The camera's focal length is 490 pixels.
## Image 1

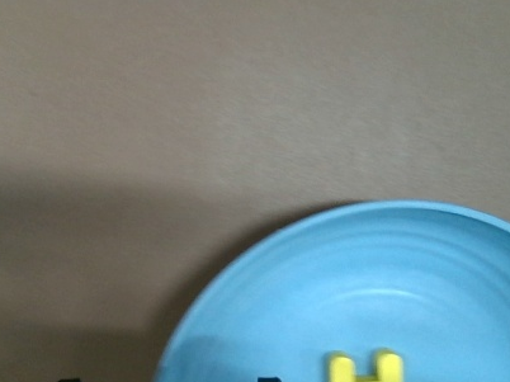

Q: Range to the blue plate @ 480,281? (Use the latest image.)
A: about 21.2 centimetres
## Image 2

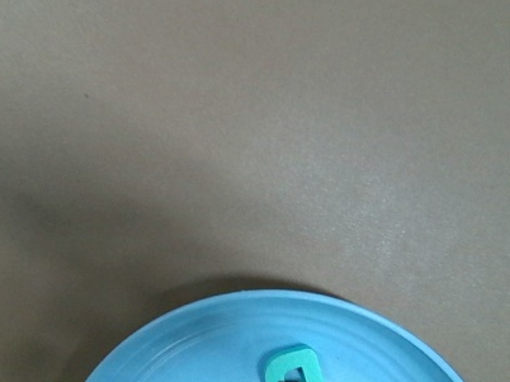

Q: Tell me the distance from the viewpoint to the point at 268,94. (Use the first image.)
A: about 20.7 centimetres
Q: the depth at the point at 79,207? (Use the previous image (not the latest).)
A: about 19.9 centimetres
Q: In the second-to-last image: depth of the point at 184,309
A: about 20.5 centimetres
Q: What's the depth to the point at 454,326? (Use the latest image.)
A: about 22.7 centimetres
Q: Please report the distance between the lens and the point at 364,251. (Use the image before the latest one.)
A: about 20.5 centimetres
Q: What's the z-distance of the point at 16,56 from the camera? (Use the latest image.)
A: about 22.3 centimetres
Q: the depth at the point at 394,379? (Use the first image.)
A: about 20.8 centimetres
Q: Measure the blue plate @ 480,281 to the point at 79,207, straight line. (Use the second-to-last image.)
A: about 17.0 centimetres
